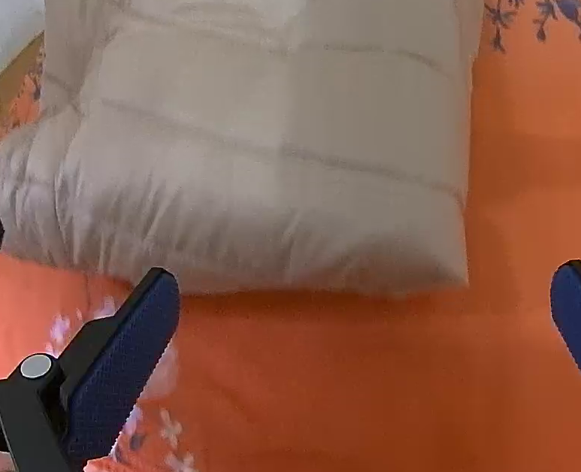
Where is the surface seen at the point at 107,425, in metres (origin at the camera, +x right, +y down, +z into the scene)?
(-0.036, 0.038, 0.080)

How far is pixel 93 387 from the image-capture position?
0.254 ft

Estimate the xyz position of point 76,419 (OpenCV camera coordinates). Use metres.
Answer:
(-0.038, 0.033, 0.070)

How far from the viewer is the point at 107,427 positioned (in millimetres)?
80

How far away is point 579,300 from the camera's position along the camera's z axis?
90 millimetres

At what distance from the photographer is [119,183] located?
0.572 ft

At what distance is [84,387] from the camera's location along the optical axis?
0.075 m

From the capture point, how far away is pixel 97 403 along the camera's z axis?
7.8 cm

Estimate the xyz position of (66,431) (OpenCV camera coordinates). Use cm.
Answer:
(-3.9, 3.5, 6.9)

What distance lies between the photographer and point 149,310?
0.102 metres

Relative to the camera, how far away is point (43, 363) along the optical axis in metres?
0.077

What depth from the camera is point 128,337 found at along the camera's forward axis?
0.304 ft
